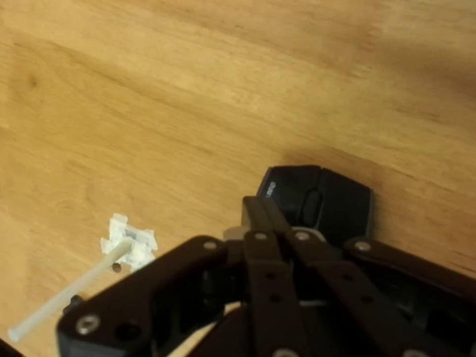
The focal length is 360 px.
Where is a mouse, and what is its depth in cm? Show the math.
Position in the image: (323, 201)
Edges: (264, 176), (372, 225)
Apparent size = √((372 - 264)² + (225 - 176)²) = 119 px
Real size ≈ 5.7 cm
Depth = focal length · real size / apparent size = 360 · 5.7 / 119 = 17.2 cm
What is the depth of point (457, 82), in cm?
16.4
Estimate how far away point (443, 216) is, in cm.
17.9
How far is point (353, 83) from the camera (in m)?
0.182
